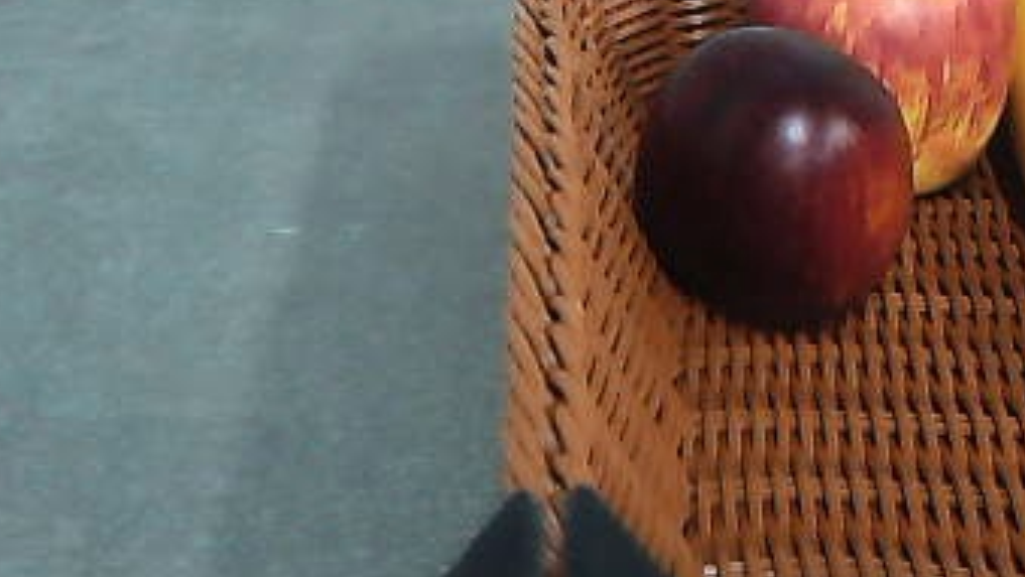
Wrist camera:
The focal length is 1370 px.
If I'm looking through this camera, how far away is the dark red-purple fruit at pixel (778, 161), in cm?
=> 29.7
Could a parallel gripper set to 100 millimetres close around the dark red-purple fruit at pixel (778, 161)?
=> yes
